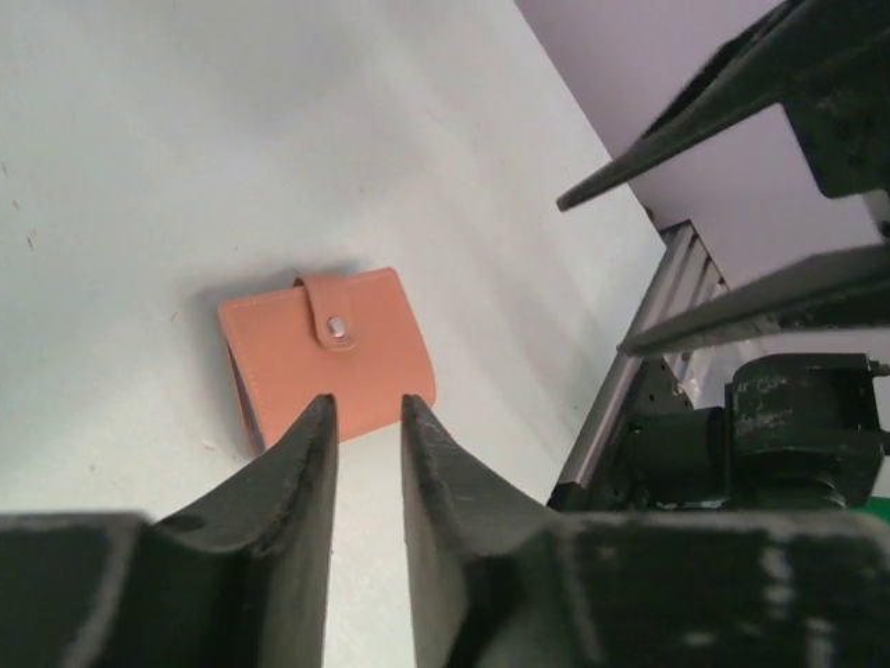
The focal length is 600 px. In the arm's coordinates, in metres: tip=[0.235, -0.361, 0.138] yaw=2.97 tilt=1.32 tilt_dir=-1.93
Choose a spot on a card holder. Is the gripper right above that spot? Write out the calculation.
Card holder: pixel (324, 337)
Where the gripper would land: (187, 473)
Offset right in the picture ~ 0.047 m
Offset up in the picture ~ 0.063 m
Picture right, in the arm's axes = (cos(yaw), sin(yaw)) = (cos(2.97), sin(2.97)) = (-0.985, 0.171)
Picture up, in the arm's axes = (-sin(yaw), cos(yaw)) = (-0.171, -0.985)
Move = offset right * picture right + offset up * picture up = 0.047 * (-0.985, 0.171) + 0.063 * (-0.171, -0.985) = (-0.057, -0.054) m
Target = tip + move = (0.235, -0.361) + (-0.057, -0.054) = (0.178, -0.415) m
Length of the move = sqrt((-0.057)**2 + (-0.054)**2) = 0.079 m
Lined up (within 0.02 m)? 0.079 >= 0.02, so no
